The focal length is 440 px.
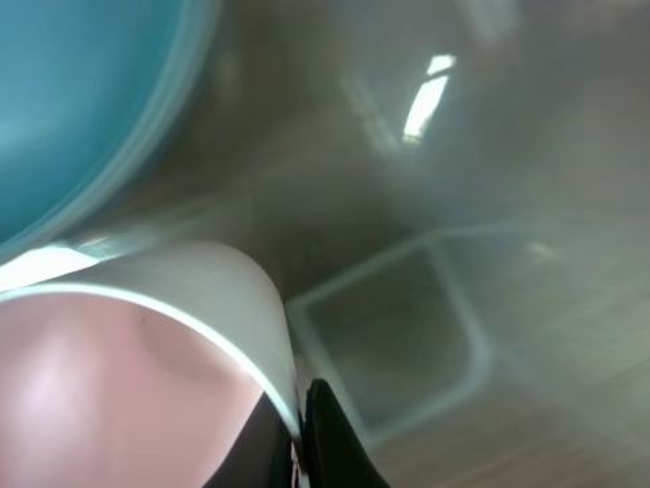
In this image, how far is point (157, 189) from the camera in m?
0.183

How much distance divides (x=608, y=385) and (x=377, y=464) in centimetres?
11.7

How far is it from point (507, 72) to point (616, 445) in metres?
0.185

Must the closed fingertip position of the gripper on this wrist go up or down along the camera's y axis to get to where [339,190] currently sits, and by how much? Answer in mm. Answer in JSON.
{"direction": "up", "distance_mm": 57}

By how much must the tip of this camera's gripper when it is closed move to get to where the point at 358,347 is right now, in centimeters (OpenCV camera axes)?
(2.0, 1.3, 10.5)

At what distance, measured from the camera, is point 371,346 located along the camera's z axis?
0.200 meters

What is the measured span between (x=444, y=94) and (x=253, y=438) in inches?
6.75

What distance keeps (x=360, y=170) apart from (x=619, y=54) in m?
0.128

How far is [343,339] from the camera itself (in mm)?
199

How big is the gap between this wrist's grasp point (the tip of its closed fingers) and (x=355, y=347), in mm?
107

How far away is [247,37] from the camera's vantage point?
182mm

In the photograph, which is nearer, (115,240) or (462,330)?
(115,240)

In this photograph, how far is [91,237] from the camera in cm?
18.2

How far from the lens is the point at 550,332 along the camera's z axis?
209 mm

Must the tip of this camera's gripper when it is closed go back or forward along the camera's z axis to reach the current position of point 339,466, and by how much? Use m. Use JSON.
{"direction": "back", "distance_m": 0.036}

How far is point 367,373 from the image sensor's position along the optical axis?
0.661 ft

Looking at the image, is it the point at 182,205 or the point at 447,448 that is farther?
the point at 447,448

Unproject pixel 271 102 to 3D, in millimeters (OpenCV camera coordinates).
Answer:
(-23, -60, 185)

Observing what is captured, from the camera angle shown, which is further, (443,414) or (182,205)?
(443,414)

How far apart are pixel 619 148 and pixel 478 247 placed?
0.258 ft

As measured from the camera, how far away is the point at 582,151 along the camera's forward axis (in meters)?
0.203

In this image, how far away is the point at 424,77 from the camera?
0.193 m

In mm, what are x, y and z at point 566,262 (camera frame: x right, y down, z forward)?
(111, 8, 207)

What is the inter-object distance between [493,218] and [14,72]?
200 mm

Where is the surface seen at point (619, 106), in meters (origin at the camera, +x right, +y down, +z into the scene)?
(0.133, -0.062, 0.203)
